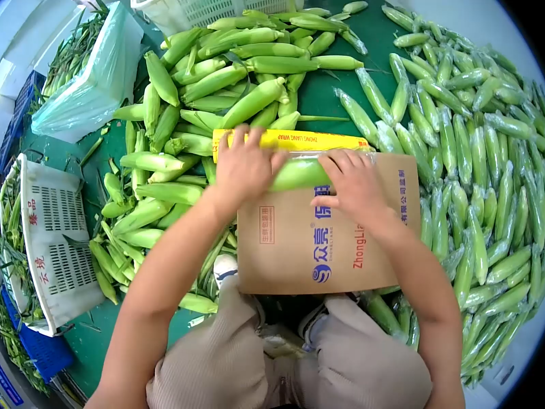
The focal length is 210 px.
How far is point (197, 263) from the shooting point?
0.276 metres

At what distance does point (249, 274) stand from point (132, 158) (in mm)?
463

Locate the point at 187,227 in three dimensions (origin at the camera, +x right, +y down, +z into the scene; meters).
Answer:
(-0.116, 0.032, 0.271)

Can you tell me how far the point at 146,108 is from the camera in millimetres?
478

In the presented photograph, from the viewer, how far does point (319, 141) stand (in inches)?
19.85

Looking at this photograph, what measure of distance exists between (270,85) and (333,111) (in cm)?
25.1

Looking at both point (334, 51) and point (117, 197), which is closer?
point (117, 197)

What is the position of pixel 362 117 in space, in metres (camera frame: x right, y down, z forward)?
(0.295, -0.277, 0.590)

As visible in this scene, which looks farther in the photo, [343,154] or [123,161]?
[123,161]

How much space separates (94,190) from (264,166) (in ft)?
2.605

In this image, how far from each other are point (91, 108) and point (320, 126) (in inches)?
33.38

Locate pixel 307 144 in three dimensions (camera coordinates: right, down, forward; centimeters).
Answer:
(8.6, -14.5, 49.1)

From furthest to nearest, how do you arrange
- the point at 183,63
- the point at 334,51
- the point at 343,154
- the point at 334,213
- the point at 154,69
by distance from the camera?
the point at 334,51
the point at 183,63
the point at 154,69
the point at 334,213
the point at 343,154

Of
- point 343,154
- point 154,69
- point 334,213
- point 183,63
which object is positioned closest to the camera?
point 343,154

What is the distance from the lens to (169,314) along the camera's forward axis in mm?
249

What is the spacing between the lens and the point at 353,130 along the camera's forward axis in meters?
0.654

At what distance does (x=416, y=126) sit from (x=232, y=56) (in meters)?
0.631

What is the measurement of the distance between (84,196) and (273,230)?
0.859 meters

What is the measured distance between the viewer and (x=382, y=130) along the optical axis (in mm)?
572

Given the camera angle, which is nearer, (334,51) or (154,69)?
(154,69)

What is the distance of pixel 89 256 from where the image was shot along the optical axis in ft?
1.947

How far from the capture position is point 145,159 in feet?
1.605

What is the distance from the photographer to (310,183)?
0.399m
